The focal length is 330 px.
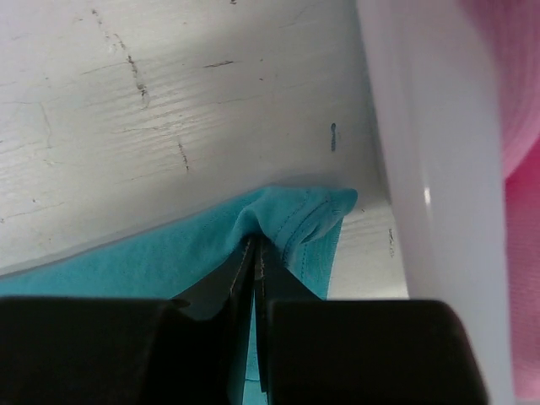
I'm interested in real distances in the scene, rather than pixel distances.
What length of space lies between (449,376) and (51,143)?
14.6 cm

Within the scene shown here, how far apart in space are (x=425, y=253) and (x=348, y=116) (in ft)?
0.251

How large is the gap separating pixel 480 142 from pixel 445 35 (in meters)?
0.047

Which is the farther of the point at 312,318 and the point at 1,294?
the point at 1,294

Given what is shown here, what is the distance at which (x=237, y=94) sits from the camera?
0.130 meters

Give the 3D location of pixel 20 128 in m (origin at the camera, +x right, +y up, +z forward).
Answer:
(-0.095, 0.030, 0.124)

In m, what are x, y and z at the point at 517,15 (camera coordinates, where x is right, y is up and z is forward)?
(0.095, 0.074, 0.126)

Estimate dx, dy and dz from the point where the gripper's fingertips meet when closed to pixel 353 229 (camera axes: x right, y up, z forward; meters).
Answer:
(0.046, 0.006, 0.006)

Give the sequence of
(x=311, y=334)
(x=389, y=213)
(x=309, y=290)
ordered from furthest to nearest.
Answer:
(x=389, y=213), (x=309, y=290), (x=311, y=334)

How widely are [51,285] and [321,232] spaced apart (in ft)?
0.393

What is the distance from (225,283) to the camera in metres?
0.092

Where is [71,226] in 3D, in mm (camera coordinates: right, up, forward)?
(-84, -8, 138)

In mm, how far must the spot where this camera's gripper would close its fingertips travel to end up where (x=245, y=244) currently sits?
15

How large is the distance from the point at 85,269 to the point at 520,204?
0.645 ft

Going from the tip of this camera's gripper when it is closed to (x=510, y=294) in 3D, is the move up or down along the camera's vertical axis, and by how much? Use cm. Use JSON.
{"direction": "down", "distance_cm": 2.7}

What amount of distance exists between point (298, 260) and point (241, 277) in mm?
59

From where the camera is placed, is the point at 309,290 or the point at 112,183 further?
the point at 112,183

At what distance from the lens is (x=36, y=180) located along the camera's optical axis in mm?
131

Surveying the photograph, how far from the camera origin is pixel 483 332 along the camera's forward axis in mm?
173

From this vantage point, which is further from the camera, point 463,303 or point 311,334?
point 463,303

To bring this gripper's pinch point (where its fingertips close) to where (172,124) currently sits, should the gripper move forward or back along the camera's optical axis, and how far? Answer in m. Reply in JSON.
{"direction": "back", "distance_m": 0.019}

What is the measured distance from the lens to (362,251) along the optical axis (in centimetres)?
15.9

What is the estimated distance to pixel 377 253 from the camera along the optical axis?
0.528ft

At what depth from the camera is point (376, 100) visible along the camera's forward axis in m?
0.137

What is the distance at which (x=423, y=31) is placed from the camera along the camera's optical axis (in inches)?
5.04

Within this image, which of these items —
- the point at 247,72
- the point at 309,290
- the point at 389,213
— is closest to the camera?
the point at 309,290

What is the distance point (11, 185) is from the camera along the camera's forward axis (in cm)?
13.0
